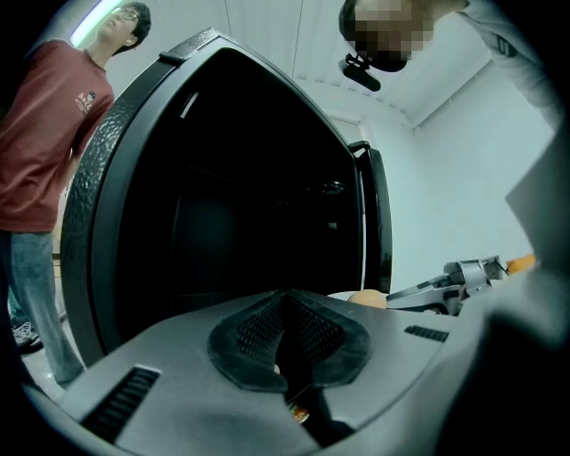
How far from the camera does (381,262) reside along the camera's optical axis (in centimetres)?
22.2

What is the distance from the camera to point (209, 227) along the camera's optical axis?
331mm

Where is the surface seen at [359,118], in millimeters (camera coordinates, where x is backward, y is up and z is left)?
(-1497, 1555, -1073)

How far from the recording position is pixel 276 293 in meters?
0.10

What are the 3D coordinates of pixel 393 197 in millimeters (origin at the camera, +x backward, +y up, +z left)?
(-1214, 311, -1169)

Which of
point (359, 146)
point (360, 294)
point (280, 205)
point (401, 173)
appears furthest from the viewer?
point (401, 173)

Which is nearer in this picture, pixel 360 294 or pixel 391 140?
pixel 360 294

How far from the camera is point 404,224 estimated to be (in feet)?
3.88

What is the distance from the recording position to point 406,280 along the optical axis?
1100mm

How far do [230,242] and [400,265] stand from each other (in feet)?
5.21

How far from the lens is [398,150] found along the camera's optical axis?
132.8 centimetres

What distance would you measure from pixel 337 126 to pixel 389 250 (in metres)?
1.98

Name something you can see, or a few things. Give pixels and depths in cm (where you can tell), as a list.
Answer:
- red shirt (44,133)
- food (368,299): 13.1 cm
- fridge (223,204): 35.9 cm

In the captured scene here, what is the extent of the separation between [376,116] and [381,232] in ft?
7.47

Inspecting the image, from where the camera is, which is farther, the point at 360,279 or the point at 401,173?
the point at 401,173

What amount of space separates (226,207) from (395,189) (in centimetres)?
169.1

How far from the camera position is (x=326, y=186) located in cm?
27.2

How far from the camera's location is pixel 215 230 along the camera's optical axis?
0.34 m
